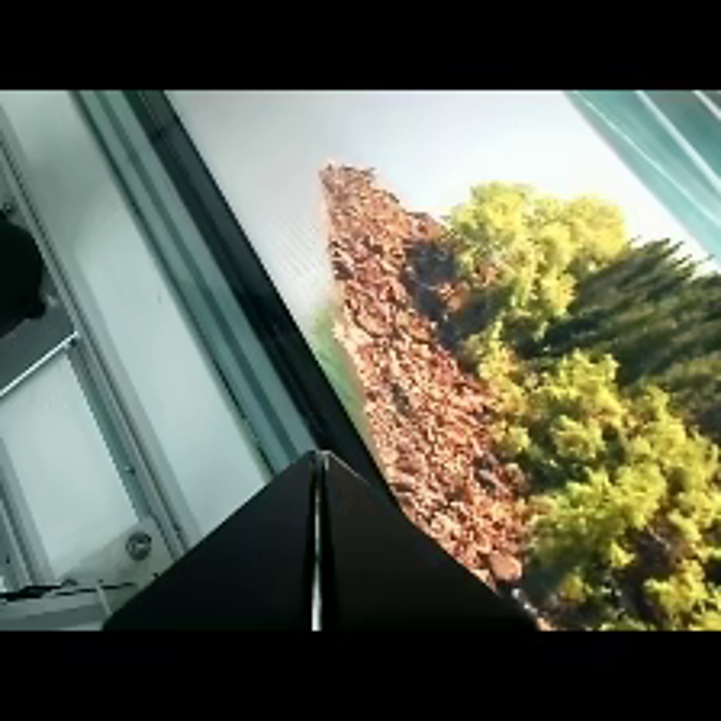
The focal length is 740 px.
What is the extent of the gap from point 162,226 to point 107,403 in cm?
15.5

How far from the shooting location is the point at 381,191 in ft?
1.716

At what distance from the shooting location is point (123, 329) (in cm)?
61.5

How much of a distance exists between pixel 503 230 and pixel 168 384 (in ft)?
0.920

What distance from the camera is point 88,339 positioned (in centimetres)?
62.0

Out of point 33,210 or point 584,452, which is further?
point 33,210

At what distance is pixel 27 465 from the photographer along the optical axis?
2.059 feet

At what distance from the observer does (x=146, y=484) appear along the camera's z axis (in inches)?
22.63

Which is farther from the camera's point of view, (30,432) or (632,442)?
(30,432)

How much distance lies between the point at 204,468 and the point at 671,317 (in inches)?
13.12

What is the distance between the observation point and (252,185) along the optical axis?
58.3 cm

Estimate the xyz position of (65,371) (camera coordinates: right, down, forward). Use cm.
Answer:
(-21.0, -2.4, 62.7)

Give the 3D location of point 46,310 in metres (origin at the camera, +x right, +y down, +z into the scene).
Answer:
(-0.225, -0.076, 0.623)

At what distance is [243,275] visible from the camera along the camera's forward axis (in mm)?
573

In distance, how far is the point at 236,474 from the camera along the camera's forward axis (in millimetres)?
546

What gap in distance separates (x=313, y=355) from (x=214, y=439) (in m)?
0.101

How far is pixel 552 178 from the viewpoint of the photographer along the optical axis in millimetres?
478

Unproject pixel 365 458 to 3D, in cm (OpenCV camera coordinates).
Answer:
(3.6, 4.0, 49.9)

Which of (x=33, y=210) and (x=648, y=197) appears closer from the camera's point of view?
(x=648, y=197)

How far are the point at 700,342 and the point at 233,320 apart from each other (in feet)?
1.050

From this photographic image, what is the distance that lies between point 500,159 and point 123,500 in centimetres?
37.5
